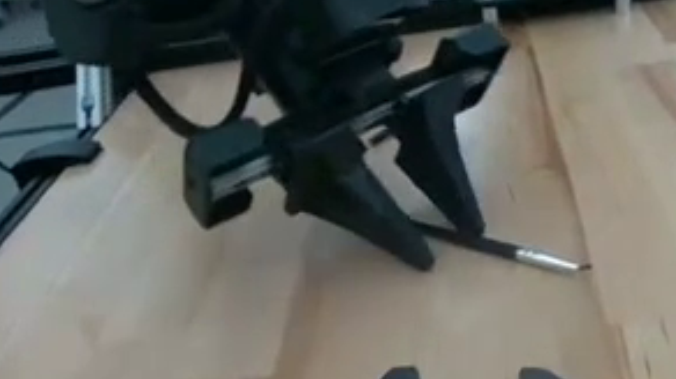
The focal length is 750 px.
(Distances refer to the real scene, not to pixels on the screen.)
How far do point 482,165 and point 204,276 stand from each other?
16.6cm

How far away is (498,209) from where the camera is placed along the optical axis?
386 millimetres

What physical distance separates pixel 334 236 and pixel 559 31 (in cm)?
30.0

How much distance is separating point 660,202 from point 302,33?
0.625 feet

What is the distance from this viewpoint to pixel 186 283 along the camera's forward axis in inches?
15.17

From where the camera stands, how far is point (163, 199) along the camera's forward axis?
47.2cm

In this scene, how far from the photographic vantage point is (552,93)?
1.618 feet

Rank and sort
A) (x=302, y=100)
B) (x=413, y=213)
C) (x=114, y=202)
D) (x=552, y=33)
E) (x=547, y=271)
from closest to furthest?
(x=547, y=271)
(x=302, y=100)
(x=413, y=213)
(x=114, y=202)
(x=552, y=33)

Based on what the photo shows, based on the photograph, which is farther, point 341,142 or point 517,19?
point 517,19

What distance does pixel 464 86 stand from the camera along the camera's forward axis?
0.395 meters

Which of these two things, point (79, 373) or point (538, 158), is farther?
point (538, 158)

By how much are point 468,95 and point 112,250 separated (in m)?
0.213

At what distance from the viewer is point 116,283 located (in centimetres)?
40.0

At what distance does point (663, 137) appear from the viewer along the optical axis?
41.5cm

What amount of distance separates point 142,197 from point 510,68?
0.886 ft

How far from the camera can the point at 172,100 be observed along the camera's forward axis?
0.625 metres

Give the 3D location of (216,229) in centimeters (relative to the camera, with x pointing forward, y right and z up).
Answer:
(42.7, -6.6, -2.3)

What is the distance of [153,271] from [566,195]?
0.219 metres

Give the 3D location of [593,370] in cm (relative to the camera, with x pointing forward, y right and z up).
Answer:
(27.4, 9.7, -6.9)

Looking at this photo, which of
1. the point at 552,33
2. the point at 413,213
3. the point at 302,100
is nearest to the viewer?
the point at 302,100

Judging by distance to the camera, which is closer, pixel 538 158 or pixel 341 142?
pixel 341 142

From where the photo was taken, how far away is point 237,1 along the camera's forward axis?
367mm

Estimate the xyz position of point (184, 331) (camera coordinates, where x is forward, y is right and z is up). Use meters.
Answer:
(0.350, -0.070, -0.066)
